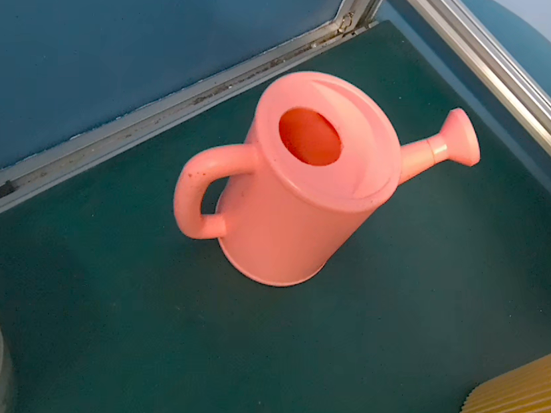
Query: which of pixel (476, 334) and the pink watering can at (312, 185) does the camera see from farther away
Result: Pixel (476, 334), it's more distant.
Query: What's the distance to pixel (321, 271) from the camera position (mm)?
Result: I'd estimate 360 mm.
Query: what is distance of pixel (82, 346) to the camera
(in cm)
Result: About 29.1 cm.
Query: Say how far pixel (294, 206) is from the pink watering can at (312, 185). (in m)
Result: Approximately 0.016 m.
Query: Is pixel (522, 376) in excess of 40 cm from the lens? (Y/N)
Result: N.
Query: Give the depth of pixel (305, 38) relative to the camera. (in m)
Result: Close to 0.512 m.
